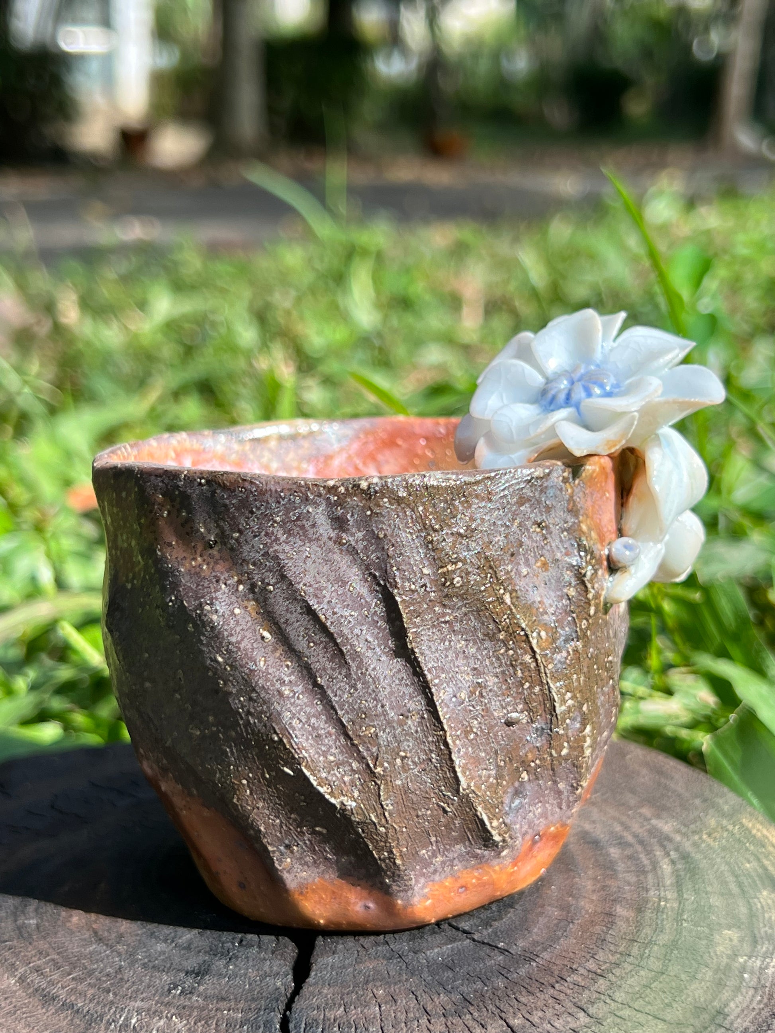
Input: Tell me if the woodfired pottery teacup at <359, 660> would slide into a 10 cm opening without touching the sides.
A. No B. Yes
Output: B. Yes
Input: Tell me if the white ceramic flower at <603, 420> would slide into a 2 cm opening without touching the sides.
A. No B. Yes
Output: A. No
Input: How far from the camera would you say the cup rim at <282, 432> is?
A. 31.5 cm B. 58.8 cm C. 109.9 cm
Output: A. 31.5 cm
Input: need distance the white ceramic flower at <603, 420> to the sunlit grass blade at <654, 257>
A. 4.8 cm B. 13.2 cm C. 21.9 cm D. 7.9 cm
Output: B. 13.2 cm
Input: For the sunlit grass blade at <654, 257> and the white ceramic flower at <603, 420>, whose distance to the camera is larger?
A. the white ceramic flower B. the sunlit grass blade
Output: B. the sunlit grass blade
